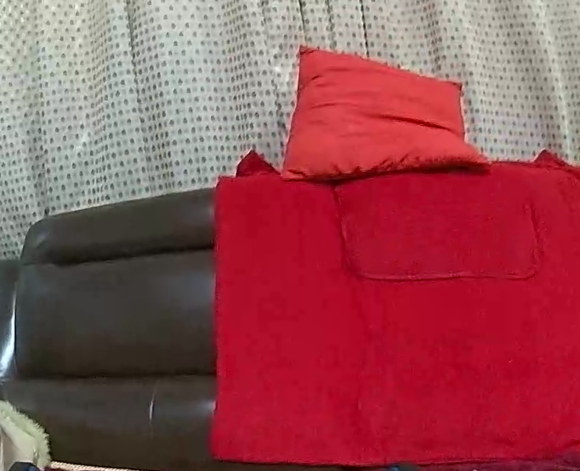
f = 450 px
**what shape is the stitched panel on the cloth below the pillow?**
it's a rectangle with rounded lower corners.

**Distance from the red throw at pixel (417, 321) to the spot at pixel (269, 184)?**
37.4 centimeters

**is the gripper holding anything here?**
nothing that can be seen

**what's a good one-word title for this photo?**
sofa

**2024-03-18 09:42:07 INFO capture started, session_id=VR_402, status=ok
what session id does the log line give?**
the session id is VR_402.

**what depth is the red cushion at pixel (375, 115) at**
92.2 centimeters

